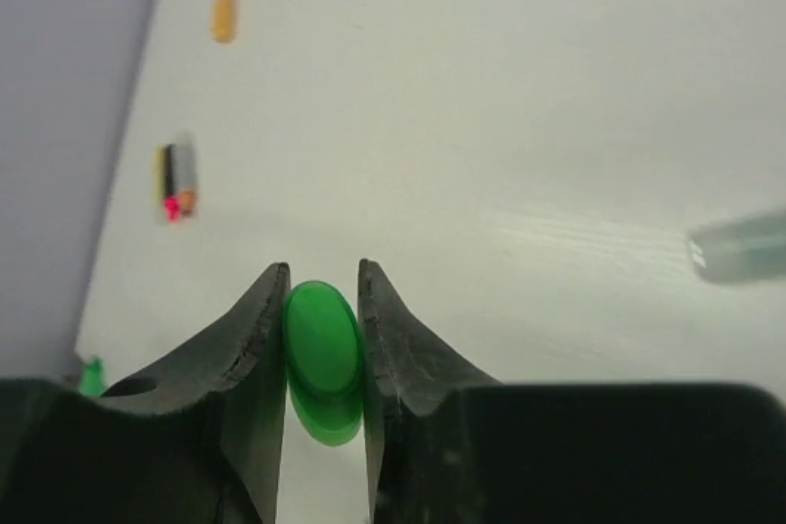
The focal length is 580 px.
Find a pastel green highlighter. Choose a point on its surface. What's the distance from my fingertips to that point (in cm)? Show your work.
Where the fingertips would meet: pixel (327, 276), depth ≈ 14.9 cm
Pastel green highlighter: pixel (320, 326), depth ≈ 12.4 cm
Forward = object depth - fingertip depth = 12.4 - 14.9 = -2.5 cm
Right of the fingertips ≈ -0.1 cm
Down from the fingertips ≈ 0.7 cm
Total distance = sqrt(forward^2 + right^2 + down^2) = sqrt((-2.5)^2 + (-0.1)^2 + 0.7^2) = 2.6 cm
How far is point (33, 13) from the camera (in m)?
0.71
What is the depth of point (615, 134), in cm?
28.8
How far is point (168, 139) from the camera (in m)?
0.68
